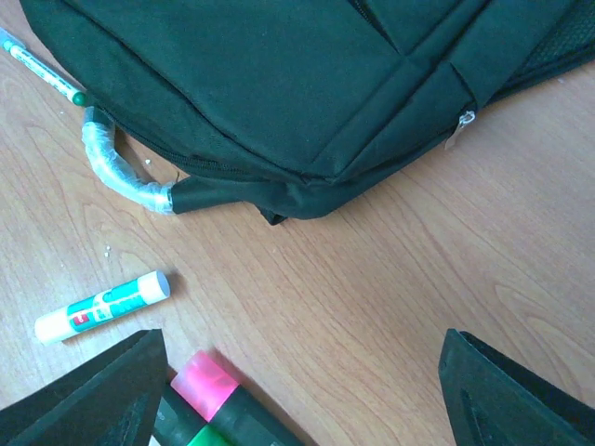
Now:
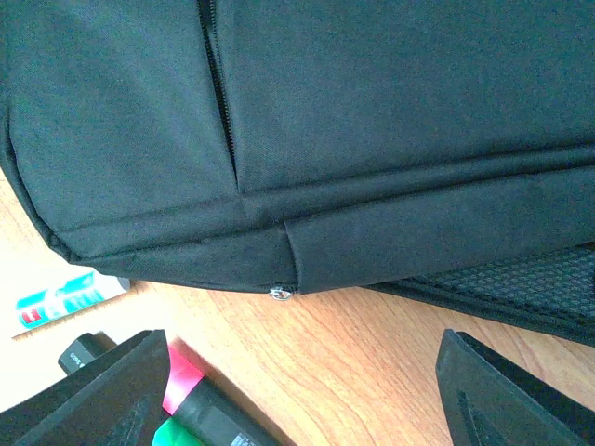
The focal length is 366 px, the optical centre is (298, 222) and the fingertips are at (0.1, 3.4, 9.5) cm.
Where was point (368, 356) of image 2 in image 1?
[399, 368]
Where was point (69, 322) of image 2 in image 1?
[114, 326]
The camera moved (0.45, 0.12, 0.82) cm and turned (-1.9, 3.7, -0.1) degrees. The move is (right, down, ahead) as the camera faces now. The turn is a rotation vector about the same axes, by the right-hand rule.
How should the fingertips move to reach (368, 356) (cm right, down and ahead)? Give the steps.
Same point in image 1: (399, 368)
Lens distortion: small
Corrected for the turn = (399, 368) rotated by (1.9, -3.7, 0.1) degrees = (373, 352)
Parallax in x = 373 − 368 = 5 px, too small to triangulate
Depth ≈ 21.9 cm
Right of the camera = (x − centre x) × depth ÷ focal length = (368 − 298) × 21.9 ÷ 366 = 4.2 cm
Down from the camera = (y − centre y) × depth ÷ focal length = (356 − 222) × 21.9 ÷ 366 = 8.0 cm
Offset = (right, down, depth) − fingertips = (4.2, 8.0, 21.9) − (0.1, 3.4, 9.5) = (4.1, 4.6, 12.4) cm
Would the fingertips close on that exact spot? no
